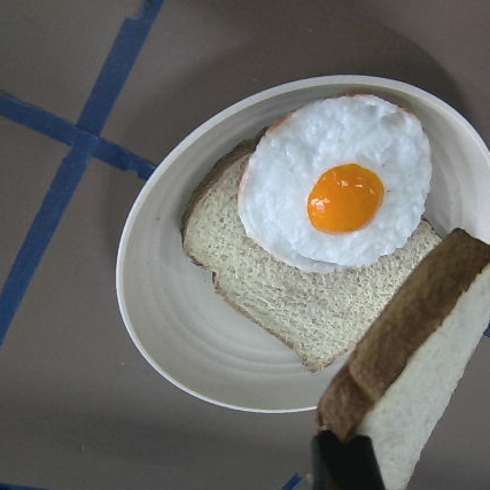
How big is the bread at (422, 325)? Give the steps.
Physical size ≈ 7.1 cm
Opposite edges: (367, 434), (468, 236)
Apparent size = √((468 − 367)² + (434 − 236)²) = 222 px
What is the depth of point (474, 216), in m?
0.279
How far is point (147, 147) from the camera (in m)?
0.235
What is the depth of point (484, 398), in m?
0.410
